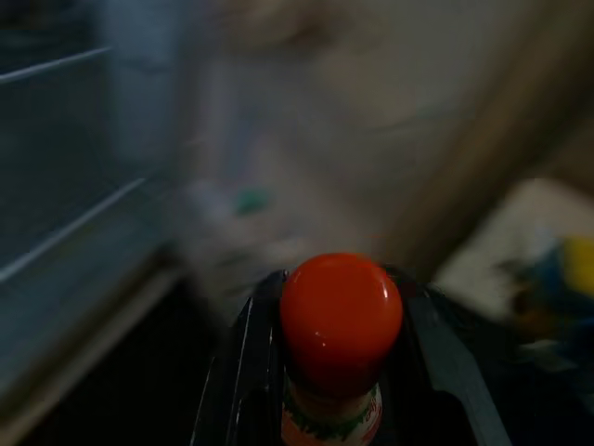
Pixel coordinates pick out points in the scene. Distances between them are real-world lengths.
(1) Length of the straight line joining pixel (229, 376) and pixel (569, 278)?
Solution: 1.075 m.
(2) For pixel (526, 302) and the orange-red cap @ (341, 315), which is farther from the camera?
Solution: Pixel (526, 302).
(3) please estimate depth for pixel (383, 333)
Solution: 0.072 m.
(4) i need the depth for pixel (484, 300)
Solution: 1.035 m.
